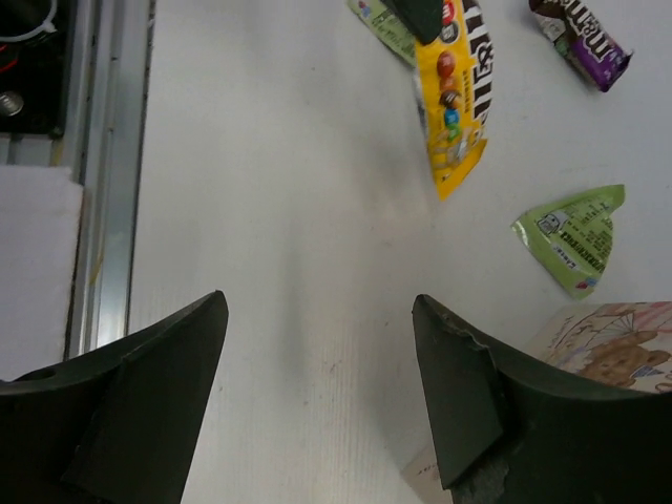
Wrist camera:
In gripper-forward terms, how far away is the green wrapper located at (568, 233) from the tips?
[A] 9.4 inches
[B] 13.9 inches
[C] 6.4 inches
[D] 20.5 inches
C

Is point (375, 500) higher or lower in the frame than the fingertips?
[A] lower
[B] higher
A

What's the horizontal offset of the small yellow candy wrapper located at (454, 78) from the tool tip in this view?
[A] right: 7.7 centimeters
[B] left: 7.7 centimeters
A

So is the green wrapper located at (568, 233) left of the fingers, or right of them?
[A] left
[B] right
B

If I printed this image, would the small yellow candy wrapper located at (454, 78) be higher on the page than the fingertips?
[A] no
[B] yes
B

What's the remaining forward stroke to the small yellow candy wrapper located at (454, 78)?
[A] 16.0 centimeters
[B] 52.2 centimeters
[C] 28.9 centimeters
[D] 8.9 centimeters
A

